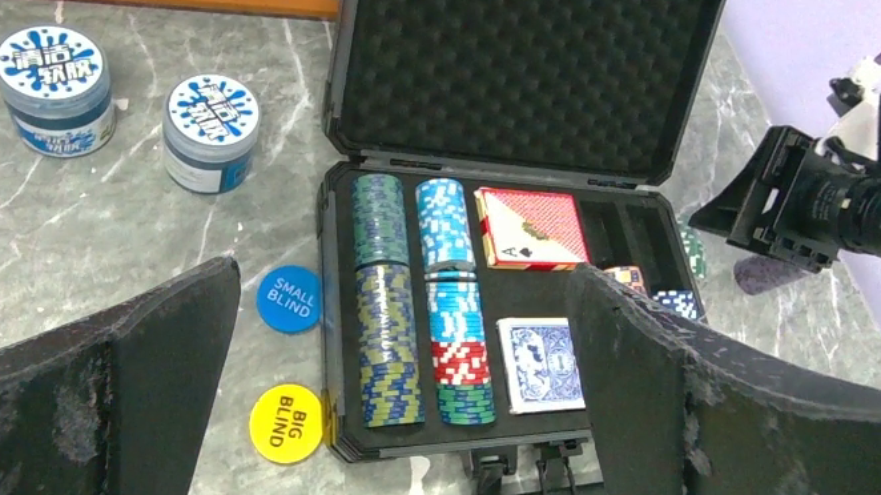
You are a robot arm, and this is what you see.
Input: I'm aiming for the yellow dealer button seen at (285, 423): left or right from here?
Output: left
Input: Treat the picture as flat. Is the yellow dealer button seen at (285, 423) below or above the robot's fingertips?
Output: Below
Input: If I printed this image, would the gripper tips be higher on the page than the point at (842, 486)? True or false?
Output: True
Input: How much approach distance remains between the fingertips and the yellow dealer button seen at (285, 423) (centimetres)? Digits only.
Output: 4.5
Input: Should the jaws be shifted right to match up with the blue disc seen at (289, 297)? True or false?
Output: False
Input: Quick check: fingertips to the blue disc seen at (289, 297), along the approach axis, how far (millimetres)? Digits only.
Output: 131
